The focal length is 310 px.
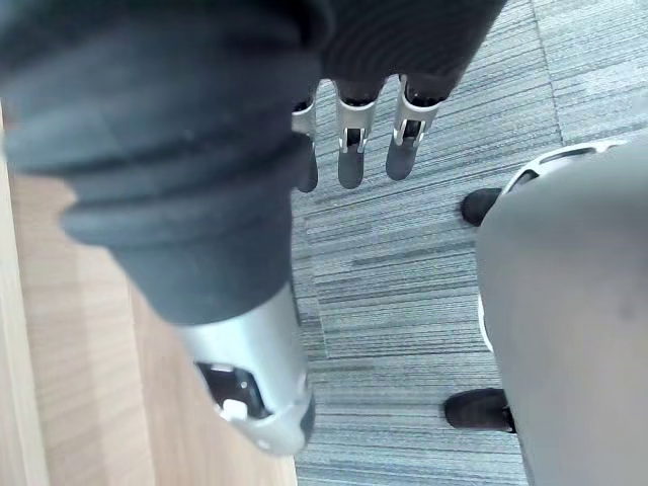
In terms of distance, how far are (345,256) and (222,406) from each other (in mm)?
580

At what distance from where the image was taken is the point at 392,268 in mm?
601

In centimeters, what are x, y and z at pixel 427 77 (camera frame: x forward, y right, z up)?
(8.0, 3.0, 4.6)

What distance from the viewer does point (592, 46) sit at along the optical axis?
0.474 m

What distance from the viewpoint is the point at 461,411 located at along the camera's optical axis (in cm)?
54.8

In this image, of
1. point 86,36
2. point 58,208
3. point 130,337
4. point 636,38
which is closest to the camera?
point 86,36

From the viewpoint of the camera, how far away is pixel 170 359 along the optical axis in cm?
72.4

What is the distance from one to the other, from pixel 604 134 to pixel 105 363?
1040 millimetres

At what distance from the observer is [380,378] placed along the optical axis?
0.616 m

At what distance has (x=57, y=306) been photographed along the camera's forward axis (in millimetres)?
624

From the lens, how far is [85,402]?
0.636 m

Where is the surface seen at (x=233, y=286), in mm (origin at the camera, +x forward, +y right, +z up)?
(48, -13, -5)

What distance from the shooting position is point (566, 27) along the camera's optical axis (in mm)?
485

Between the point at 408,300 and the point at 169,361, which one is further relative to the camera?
the point at 169,361

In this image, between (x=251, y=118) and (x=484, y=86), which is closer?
(x=251, y=118)

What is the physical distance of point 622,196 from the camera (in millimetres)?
159

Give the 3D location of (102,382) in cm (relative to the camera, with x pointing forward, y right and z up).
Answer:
(67.3, -46.2, -27.9)

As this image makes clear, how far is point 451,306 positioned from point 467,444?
255 millimetres

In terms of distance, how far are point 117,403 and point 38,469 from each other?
1.520 feet

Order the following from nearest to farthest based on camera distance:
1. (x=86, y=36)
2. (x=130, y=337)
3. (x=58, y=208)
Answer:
(x=86, y=36) < (x=58, y=208) < (x=130, y=337)

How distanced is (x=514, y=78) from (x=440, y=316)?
0.429m

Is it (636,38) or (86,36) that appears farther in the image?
(636,38)

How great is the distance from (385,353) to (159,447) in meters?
0.591
